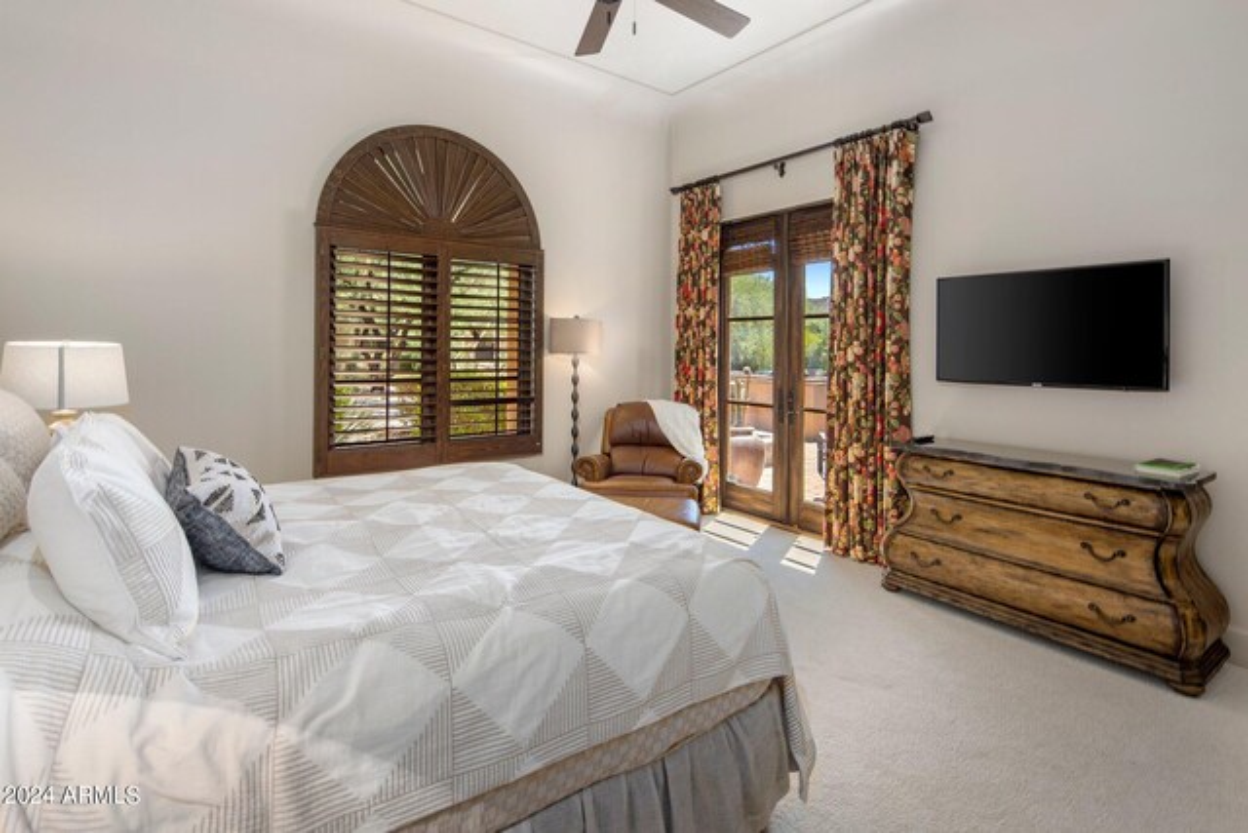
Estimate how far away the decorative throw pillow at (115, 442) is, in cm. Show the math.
Opposite edges: (55, 424), (169, 476)
Physical span ≈ 35.4 cm
Span in the image = √((169 - 55)² + (476 - 424)²) = 125 px
Focal length ≈ 630 px
Depth = focal length × physical span / span in the image = 630 × 35.4 / 125 = 178.4 cm
